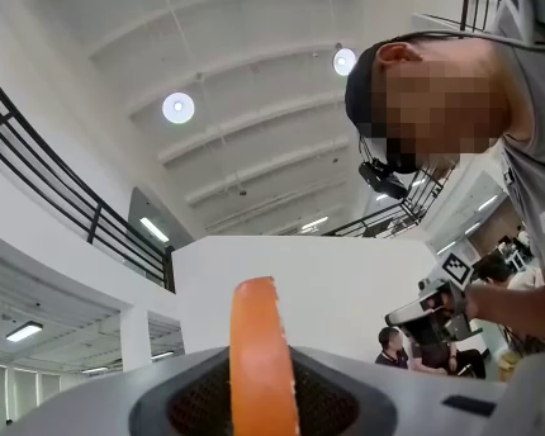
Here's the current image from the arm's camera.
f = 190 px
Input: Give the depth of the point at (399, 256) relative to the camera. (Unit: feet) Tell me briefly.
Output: 8.6 ft from the camera.
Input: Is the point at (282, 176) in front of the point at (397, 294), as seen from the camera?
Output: no
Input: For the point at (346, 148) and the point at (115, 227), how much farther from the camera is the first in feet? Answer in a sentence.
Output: The point at (346, 148) sits 14.9 ft further back.
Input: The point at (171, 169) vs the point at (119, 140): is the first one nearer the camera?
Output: no
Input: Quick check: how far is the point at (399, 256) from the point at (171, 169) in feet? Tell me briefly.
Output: Straight line: 18.1 ft.
